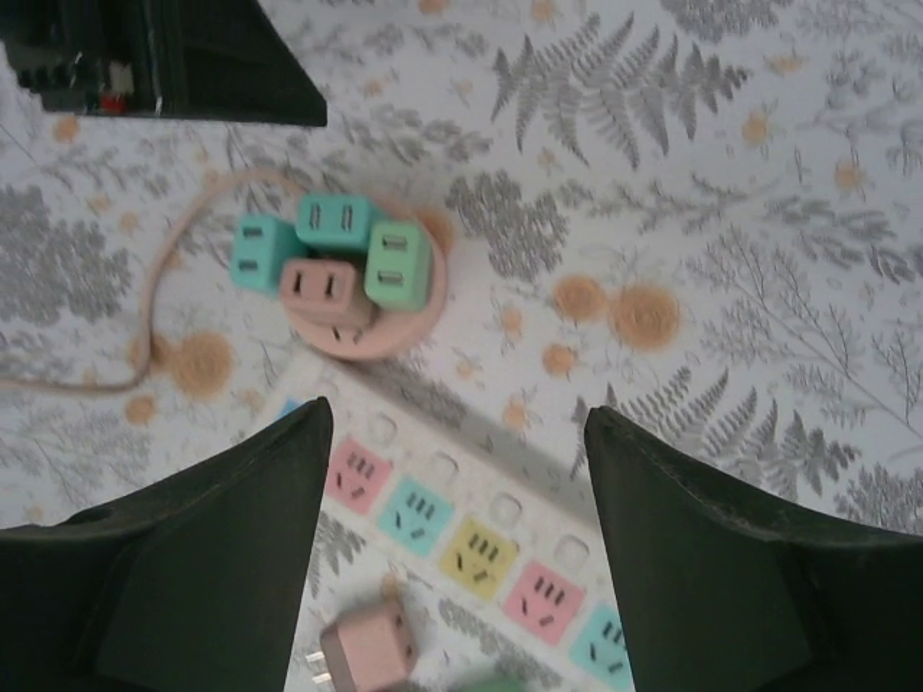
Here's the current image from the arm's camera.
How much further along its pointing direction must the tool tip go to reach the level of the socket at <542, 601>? 0.009 m.
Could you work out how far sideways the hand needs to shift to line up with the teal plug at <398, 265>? 0.032 m to the left.
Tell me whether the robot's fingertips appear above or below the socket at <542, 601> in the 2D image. Above.
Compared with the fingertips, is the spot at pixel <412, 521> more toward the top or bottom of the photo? Bottom.
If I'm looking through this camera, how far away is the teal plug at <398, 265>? 0.285 m.
